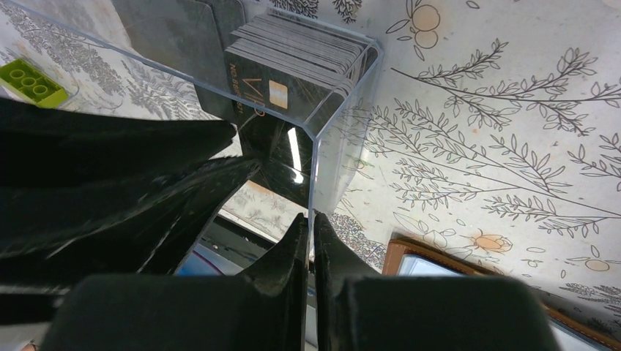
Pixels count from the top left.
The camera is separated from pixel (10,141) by 10.3 centimetres.
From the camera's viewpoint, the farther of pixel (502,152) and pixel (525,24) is pixel (502,152).
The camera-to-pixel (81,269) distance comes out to 11.2 centimetres.
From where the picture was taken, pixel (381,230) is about 23.4 centimetres away.
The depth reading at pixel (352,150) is 16.8 centimetres.
